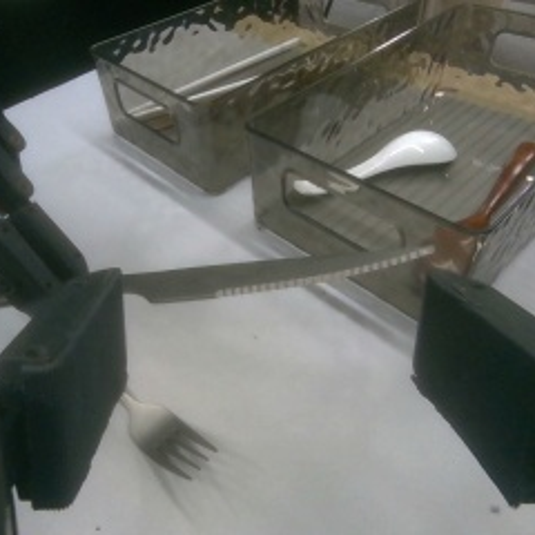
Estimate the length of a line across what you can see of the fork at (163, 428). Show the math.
Real size ≈ 2.2 cm
Edges: (145, 452), (174, 415)
Size in the image = sqrt((174 - 145)^2 + (452 - 415)^2) = 47 px
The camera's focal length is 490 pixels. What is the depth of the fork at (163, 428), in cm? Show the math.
Distance from the camera = focal length * real size / size in the image = 490 * 2.2 / 47 = 22.9 cm
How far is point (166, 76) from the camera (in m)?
0.464
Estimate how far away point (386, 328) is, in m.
0.274
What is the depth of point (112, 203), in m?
0.378
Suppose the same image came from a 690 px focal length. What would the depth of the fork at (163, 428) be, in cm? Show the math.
Distance from the camera = focal length * real size / size in the image = 690 * 2.2 / 47 = 32.3 cm
